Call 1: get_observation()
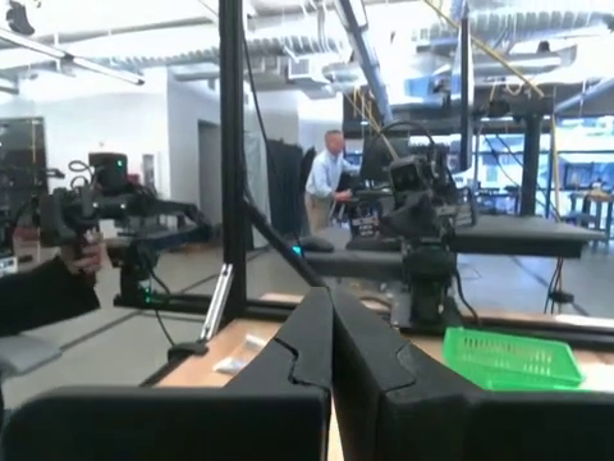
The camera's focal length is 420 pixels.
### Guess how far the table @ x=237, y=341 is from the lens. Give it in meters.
I'd say 0.69 m.

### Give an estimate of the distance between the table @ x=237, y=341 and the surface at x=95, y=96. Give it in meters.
~5.01 m

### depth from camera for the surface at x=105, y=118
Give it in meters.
It's 4.80 m away.

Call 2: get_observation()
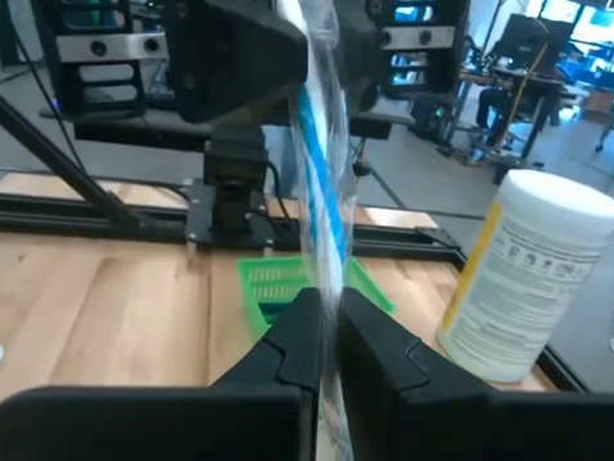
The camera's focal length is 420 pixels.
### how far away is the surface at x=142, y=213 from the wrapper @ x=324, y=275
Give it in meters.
They're about 0.55 m apart.

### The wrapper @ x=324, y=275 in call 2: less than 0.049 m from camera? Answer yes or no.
No

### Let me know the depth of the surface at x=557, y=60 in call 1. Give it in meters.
The surface at x=557, y=60 in call 1 sits about 4.55 m away.

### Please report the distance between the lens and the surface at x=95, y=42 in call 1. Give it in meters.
Roughly 4.58 m.

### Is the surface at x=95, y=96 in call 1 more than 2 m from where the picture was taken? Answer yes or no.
Yes

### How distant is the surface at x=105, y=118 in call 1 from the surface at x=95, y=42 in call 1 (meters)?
Roughly 0.82 m in a straight line.

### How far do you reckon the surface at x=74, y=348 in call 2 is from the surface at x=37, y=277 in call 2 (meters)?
I'd say 0.13 m.

